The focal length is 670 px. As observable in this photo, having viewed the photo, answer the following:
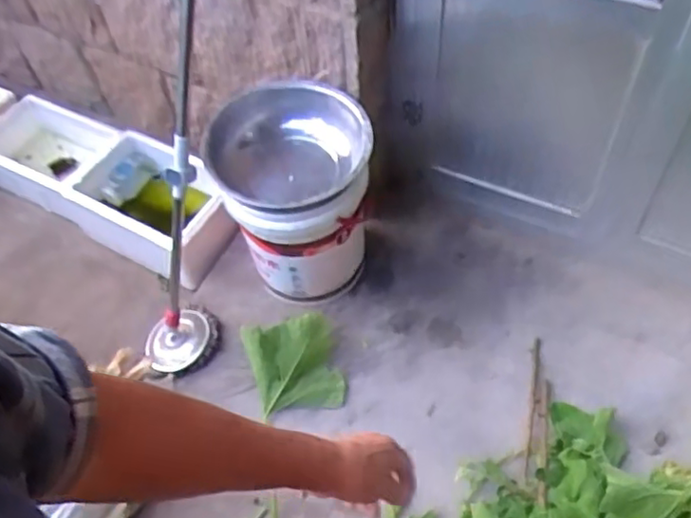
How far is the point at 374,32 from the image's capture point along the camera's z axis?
4.703ft

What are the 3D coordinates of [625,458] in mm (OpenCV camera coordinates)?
(560, 399, 1328)

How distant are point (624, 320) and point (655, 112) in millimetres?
494

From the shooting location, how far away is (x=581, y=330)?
153.3 centimetres

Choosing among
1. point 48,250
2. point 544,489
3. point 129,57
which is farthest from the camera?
point 48,250

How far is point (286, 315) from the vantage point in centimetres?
163.8

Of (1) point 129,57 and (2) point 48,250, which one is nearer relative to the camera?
(1) point 129,57

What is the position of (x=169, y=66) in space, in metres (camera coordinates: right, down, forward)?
(-0.484, -0.529, 1.830)

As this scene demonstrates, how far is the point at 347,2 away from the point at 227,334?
0.848m

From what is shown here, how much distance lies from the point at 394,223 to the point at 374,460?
1.172 m

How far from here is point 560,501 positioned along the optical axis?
1.203 meters

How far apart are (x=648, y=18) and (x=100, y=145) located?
1.706m

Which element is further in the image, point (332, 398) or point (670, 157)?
point (332, 398)

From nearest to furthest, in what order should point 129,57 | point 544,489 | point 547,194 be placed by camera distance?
1. point 544,489
2. point 547,194
3. point 129,57

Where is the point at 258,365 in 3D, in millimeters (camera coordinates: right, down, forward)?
(-195, 240, 1493)

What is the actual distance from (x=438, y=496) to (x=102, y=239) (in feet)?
4.174

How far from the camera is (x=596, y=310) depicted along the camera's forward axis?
1546 mm

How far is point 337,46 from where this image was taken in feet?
4.469

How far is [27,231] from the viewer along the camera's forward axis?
2.211 metres

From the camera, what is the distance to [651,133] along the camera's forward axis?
1312 mm

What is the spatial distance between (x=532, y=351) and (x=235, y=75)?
38.78 inches

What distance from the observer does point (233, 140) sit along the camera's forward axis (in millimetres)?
1437

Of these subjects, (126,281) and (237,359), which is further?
(126,281)
